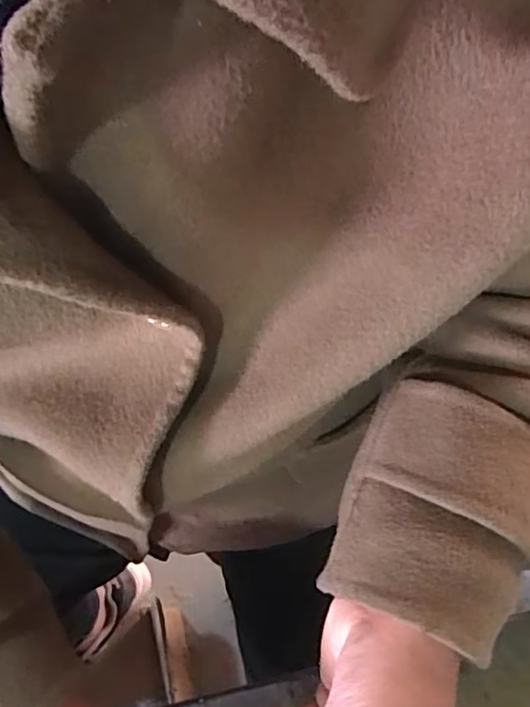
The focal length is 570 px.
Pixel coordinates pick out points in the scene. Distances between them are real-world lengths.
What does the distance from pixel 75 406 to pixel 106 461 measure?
0.092ft

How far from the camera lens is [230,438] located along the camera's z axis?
0.761ft

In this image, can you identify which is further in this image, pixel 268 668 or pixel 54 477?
pixel 268 668

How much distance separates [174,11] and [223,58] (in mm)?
14

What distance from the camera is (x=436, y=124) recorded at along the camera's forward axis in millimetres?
176

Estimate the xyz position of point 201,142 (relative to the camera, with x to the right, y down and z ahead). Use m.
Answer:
(-0.016, -0.055, 0.154)

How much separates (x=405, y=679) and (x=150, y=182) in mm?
196

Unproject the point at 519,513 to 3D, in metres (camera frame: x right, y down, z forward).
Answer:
(0.106, 0.067, 0.228)

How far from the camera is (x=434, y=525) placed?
22.6 centimetres

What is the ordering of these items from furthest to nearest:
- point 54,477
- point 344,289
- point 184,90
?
point 54,477
point 344,289
point 184,90

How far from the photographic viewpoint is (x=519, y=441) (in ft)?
0.792

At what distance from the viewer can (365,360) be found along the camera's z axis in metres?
0.206

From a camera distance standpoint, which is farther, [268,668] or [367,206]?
[268,668]

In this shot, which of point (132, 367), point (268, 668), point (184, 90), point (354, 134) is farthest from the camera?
point (268, 668)

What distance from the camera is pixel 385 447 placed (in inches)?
10.19

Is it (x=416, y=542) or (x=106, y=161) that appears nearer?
(x=106, y=161)

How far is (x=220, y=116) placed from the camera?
149mm

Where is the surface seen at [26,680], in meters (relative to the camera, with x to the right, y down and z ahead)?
(-0.101, 0.139, 0.239)

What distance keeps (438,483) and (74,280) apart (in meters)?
0.162

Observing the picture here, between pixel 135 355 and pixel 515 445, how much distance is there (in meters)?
0.167

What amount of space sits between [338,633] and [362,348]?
0.423 feet

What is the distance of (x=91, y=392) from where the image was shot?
24.6 cm

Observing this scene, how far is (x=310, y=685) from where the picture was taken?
0.966 ft
